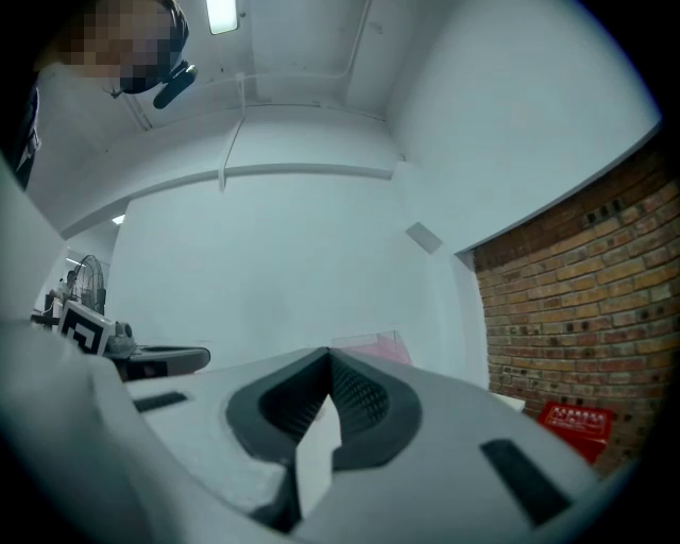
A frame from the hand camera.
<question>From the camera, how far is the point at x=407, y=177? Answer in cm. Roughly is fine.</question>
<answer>93 centimetres</answer>
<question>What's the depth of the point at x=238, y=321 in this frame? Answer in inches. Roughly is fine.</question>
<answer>28 inches</answer>
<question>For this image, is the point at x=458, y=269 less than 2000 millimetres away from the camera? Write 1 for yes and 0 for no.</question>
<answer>1</answer>
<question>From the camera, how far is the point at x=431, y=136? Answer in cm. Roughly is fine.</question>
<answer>78 centimetres</answer>
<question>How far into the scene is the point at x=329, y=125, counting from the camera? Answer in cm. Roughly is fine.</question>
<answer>108 centimetres</answer>
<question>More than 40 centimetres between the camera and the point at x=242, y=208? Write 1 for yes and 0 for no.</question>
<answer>1</answer>
